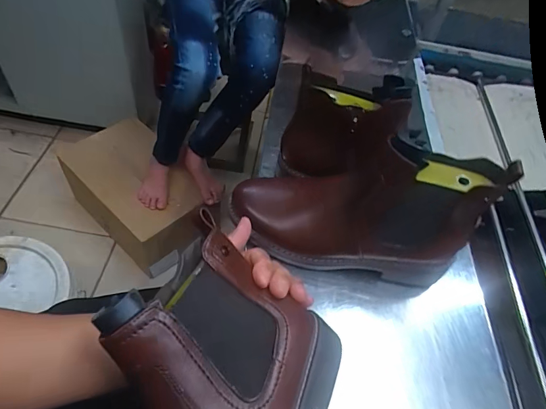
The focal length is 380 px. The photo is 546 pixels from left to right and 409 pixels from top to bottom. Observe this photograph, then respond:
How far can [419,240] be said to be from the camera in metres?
0.42

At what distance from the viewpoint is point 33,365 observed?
29.8cm

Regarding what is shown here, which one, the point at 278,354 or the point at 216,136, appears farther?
the point at 216,136

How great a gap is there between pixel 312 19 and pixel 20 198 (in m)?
1.11

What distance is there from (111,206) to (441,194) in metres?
1.04

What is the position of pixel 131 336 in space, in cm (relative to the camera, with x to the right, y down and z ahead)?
(-9.6, 9.0, 26.1)

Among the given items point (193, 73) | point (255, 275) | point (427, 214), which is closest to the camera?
point (255, 275)

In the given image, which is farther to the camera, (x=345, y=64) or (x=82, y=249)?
(x=82, y=249)

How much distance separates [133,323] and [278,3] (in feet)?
3.39

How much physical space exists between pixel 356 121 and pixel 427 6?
86.3 cm

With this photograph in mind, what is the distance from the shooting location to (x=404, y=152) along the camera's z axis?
1.207 ft

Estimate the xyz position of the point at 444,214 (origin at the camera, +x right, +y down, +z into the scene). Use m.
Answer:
(0.176, 0.010, 0.395)

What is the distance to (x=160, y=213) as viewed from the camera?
45.12 inches

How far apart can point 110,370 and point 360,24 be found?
0.91 m

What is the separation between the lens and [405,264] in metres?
0.45

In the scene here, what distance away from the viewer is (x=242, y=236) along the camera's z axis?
0.38 m

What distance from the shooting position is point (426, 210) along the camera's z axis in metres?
0.40

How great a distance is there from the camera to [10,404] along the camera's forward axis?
11.50 inches

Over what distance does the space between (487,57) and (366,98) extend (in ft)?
2.10

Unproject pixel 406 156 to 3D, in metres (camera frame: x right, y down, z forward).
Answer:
(0.129, -0.046, 0.369)

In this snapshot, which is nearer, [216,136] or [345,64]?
[345,64]

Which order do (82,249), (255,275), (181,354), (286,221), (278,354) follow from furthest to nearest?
(82,249)
(286,221)
(255,275)
(278,354)
(181,354)

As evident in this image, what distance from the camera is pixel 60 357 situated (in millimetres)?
306
